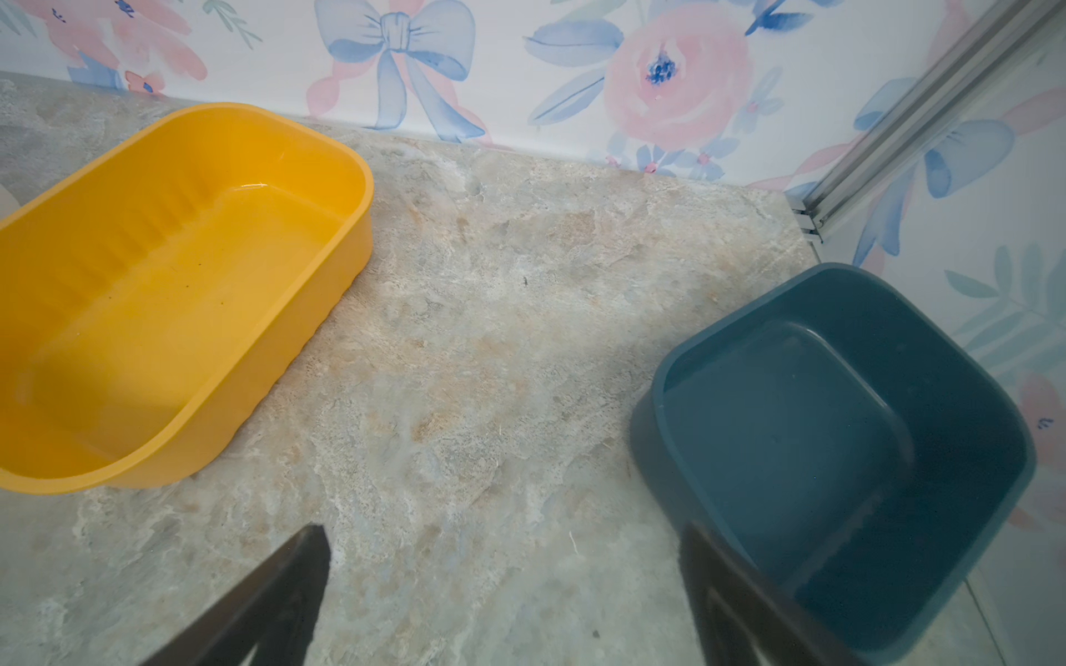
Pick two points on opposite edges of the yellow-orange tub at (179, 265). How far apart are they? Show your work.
Actual size ~ 23.4 cm
Opposite edges: (186, 109), (186, 475)
Size in the image = 475 - 109 = 366 px
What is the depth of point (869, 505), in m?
0.270
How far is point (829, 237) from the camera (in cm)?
44.7
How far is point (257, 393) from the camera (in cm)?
22.6
